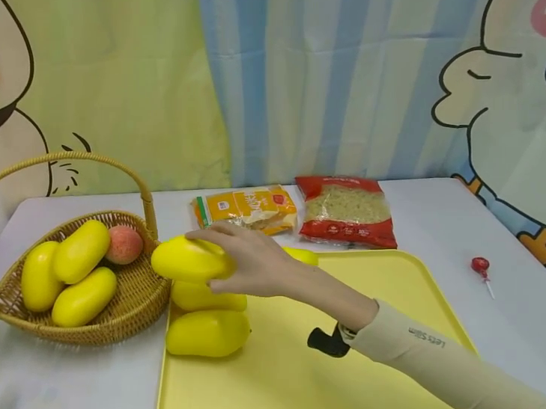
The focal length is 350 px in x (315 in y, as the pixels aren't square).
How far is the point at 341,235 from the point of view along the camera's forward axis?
66.1 centimetres

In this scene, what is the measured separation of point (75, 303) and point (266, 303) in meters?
0.32

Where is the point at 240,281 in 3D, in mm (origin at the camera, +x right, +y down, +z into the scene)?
(-36, 92, 379)

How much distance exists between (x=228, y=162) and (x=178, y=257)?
1.214 feet

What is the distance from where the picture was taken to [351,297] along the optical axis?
14.68 inches

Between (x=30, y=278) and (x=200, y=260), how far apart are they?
0.29m

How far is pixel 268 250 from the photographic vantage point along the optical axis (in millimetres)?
387

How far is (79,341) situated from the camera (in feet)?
1.44

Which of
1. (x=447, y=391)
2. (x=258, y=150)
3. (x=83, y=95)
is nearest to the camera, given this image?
(x=447, y=391)

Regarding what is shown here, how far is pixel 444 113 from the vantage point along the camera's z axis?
2.568 ft

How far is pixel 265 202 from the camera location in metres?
0.70

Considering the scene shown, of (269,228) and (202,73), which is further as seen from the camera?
(269,228)

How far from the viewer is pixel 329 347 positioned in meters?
0.40

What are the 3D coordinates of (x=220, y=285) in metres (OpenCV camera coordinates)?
(-0.060, 0.101, 0.389)

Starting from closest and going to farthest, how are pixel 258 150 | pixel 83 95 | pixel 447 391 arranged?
pixel 447 391 → pixel 83 95 → pixel 258 150

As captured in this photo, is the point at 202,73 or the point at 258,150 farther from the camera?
the point at 258,150

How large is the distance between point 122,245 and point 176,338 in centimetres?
19.2

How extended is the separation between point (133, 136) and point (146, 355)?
448mm

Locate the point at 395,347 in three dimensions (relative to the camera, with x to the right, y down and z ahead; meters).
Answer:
(0.111, 0.147, 0.346)

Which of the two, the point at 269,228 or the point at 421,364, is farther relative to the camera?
the point at 269,228

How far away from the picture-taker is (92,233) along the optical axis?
51.7 cm

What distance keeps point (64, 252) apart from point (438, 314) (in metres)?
0.57

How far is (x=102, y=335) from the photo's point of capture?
44.6cm
